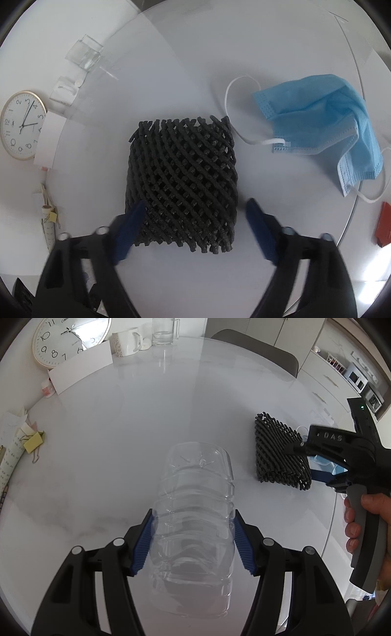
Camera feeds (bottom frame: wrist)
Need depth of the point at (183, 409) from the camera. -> 22.8 cm.
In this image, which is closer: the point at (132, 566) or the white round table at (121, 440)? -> The point at (132, 566).
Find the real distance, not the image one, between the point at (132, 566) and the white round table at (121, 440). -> 17.4 cm.
